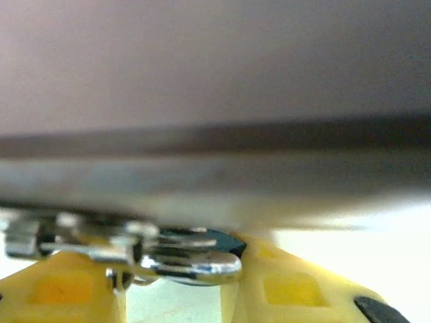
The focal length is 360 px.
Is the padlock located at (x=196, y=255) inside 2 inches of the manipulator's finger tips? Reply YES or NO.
YES
